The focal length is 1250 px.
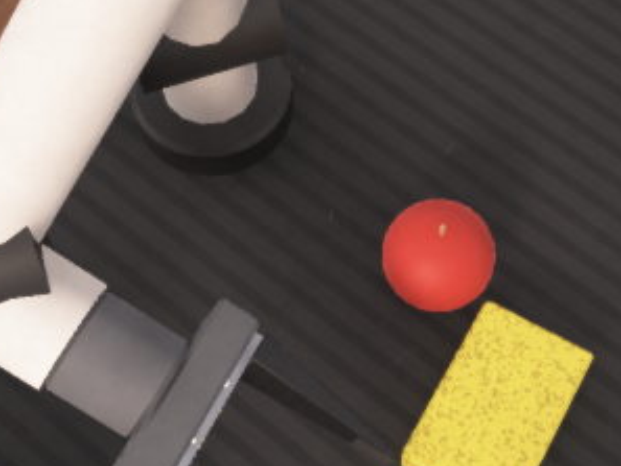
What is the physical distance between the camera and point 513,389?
2.397ft

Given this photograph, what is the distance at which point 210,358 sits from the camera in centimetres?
63.3

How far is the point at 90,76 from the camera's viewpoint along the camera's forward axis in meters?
0.553

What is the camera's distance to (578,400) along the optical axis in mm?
760

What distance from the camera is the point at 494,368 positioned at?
0.736 m

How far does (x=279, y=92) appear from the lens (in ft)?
2.678

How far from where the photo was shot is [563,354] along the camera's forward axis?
73.8 cm
